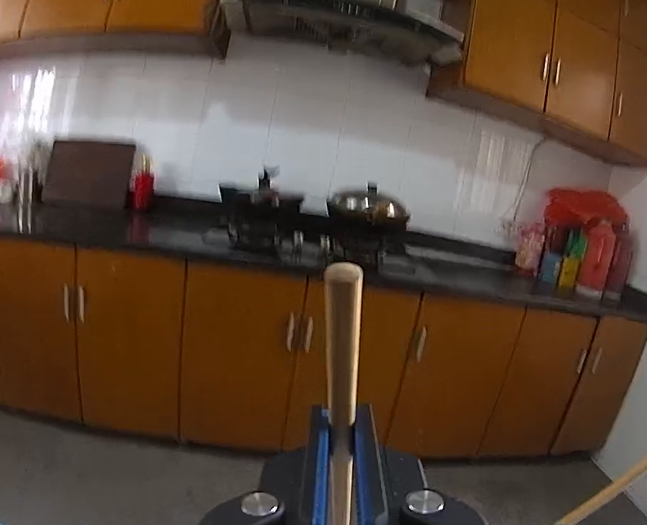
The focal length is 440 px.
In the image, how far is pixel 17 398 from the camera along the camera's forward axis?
1.323 metres

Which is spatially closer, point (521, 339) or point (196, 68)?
point (521, 339)

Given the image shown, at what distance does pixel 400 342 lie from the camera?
56.01 inches

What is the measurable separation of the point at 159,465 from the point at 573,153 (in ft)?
7.622

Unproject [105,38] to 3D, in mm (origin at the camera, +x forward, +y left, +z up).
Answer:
(1371, 830, 877)

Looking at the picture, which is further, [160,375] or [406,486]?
[160,375]

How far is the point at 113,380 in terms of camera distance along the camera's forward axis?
1347 millimetres

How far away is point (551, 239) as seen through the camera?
187.4 centimetres

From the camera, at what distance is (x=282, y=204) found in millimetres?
1464

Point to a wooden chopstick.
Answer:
(343, 346)

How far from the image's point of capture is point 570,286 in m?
1.783

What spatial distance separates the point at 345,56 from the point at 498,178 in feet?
2.915

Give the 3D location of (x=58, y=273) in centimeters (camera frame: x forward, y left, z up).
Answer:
(124.7, 86.6, -1.4)

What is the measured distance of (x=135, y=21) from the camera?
129.1cm

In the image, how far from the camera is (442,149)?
187.2cm

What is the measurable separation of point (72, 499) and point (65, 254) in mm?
778

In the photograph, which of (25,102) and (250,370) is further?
(25,102)

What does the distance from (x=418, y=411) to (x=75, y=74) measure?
2046mm
